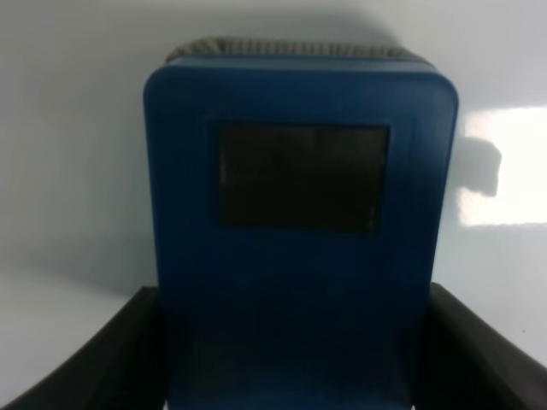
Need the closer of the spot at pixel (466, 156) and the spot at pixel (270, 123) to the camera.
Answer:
The spot at pixel (270, 123)
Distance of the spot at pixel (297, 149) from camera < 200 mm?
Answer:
Yes
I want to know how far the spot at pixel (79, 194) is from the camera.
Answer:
~128 mm
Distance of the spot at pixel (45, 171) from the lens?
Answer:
~126 mm
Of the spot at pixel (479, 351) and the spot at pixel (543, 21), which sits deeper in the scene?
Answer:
The spot at pixel (543, 21)
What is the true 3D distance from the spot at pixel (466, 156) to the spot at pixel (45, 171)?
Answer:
~100 mm
